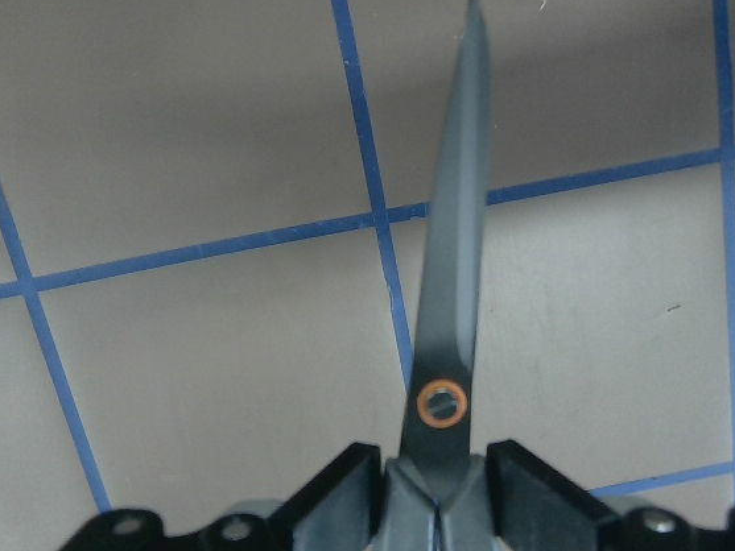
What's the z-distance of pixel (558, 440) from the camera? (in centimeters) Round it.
44 centimetres
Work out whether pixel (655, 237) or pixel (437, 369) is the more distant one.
Pixel (655, 237)
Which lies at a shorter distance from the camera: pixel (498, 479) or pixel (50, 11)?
Pixel (498, 479)
